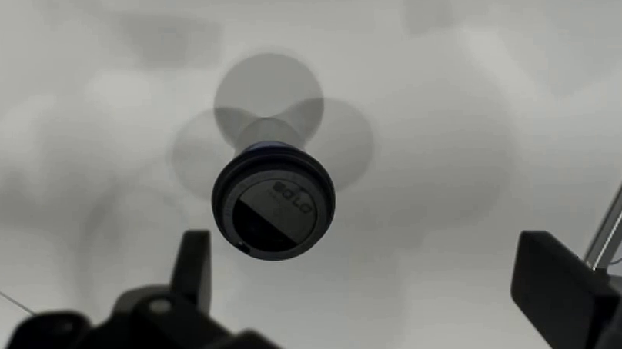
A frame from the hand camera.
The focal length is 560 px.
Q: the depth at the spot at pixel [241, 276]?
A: Looks like 19.5 inches.
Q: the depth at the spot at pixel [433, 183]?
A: Looks like 18.7 inches.
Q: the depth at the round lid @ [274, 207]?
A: Looks like 14.1 inches.
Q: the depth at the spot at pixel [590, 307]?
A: Looks like 5.2 inches.
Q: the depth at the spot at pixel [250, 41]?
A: Looks like 16.0 inches.
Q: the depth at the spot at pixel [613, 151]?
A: Looks like 19.0 inches.
